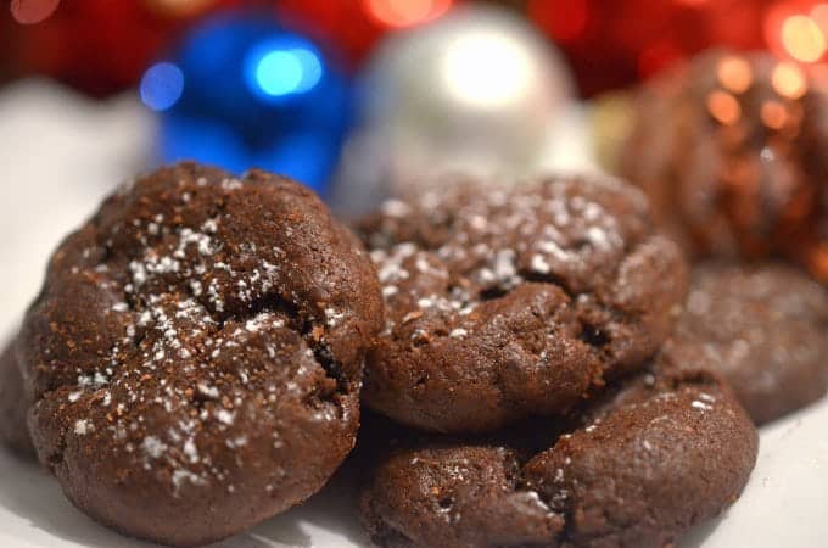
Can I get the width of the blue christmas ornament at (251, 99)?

2.0 inches

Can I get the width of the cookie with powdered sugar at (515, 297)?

2.2 inches

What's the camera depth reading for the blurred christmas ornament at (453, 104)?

12.2 inches

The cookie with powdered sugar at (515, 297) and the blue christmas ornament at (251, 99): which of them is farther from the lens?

the blue christmas ornament

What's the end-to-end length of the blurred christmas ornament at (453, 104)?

2.4 inches

